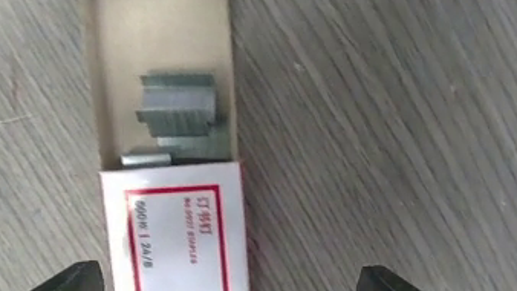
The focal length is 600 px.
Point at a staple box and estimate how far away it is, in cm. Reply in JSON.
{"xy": [165, 176], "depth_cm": 16.3}
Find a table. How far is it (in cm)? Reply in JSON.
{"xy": [490, 16], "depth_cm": 15.8}
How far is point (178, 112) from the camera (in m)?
0.170
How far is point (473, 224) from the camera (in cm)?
17.1
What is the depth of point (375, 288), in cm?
13.2
